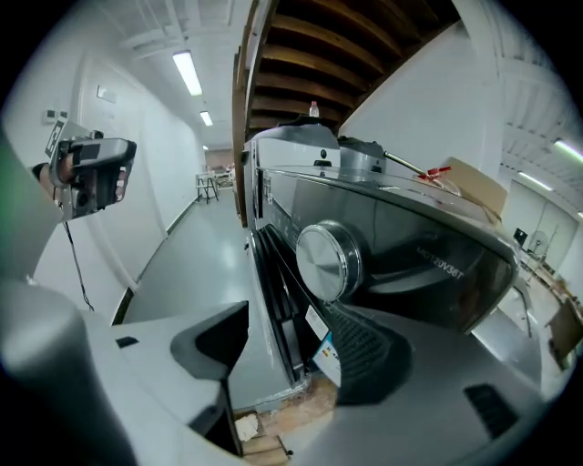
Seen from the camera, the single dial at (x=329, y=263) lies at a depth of 9.3 centimetres.
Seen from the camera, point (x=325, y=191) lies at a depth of 11.8 centimetres.
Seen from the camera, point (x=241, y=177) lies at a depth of 159.5 centimetres.
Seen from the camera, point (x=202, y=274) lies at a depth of 108.4 centimetres.
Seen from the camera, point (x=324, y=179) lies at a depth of 12.3 centimetres.
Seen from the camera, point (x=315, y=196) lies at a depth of 12.3 centimetres.
